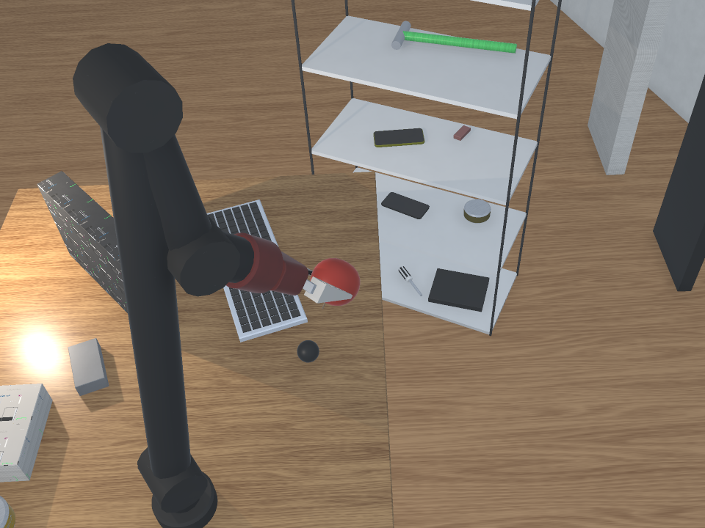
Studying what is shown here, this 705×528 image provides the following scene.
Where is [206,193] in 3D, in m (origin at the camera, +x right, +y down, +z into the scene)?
(-0.325, -0.158, 1.690)

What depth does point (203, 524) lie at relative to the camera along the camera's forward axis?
1.150 meters

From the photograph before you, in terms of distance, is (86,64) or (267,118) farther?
(267,118)

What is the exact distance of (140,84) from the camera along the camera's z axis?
0.660 meters

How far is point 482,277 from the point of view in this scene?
262.5cm

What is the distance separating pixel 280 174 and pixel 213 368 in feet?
6.044

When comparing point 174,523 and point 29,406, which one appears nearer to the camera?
point 174,523

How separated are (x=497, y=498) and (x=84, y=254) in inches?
51.57

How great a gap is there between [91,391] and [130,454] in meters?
0.156

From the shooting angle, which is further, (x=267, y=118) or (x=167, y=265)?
(x=267, y=118)

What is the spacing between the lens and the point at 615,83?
284.5cm

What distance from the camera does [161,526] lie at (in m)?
1.156

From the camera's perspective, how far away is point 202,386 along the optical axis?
4.383ft

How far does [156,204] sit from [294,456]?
607 millimetres

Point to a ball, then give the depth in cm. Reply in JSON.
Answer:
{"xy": [308, 351], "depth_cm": 133.1}

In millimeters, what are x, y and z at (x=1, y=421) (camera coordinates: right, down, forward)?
(-575, 258, 1244)

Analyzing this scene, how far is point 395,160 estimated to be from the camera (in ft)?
7.262

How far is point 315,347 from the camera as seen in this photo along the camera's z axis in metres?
1.339
